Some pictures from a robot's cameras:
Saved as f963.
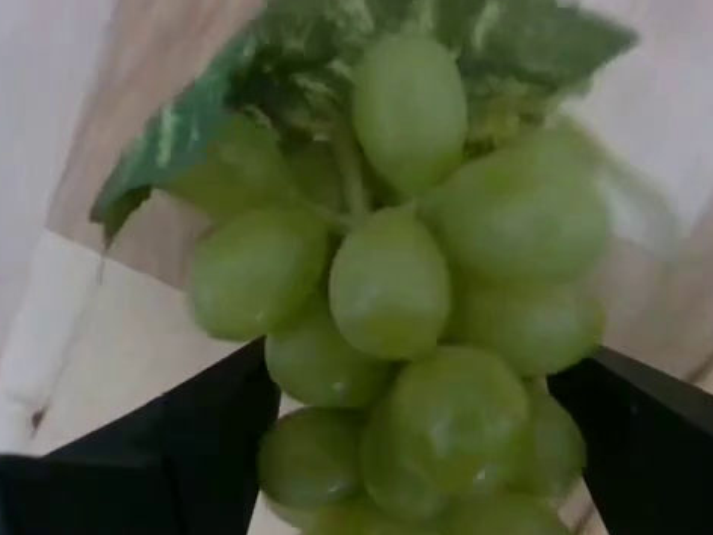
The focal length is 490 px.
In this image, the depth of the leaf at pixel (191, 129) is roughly 3 in.
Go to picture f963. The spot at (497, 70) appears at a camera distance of 3 in.
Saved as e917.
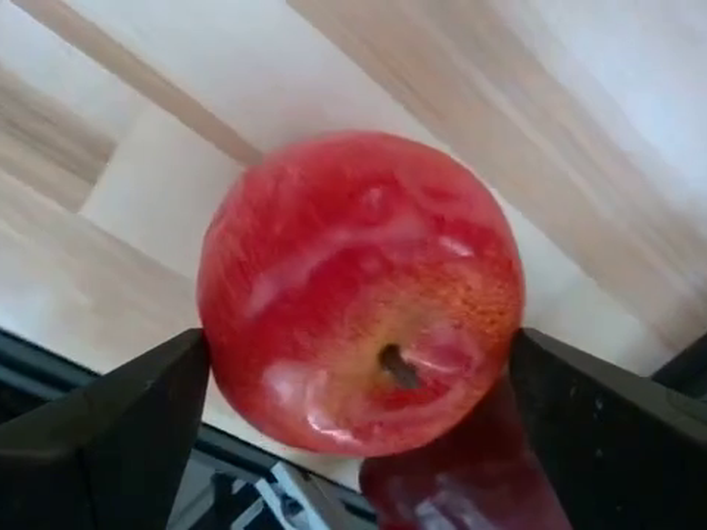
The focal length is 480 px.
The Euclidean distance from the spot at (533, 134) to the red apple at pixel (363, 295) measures 4 in.
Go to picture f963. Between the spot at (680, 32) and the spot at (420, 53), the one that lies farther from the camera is the spot at (680, 32).
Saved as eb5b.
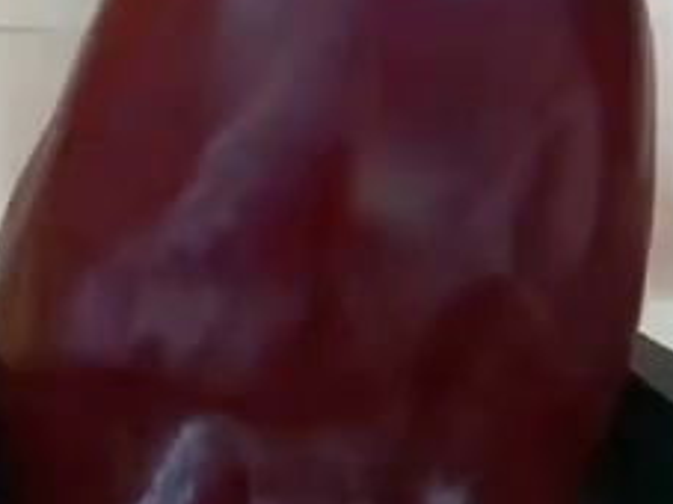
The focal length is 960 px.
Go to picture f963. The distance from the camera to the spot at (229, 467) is 3 in.
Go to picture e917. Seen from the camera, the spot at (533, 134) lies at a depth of 6 in.
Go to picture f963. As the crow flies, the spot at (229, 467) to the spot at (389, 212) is 2 in.
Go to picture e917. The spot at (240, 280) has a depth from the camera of 4 in.
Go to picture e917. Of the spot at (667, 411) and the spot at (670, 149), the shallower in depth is the spot at (667, 411).
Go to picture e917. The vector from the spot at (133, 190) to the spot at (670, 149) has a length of 7 in.
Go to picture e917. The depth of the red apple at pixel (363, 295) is 4 in.
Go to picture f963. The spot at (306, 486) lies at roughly 3 in from the camera.
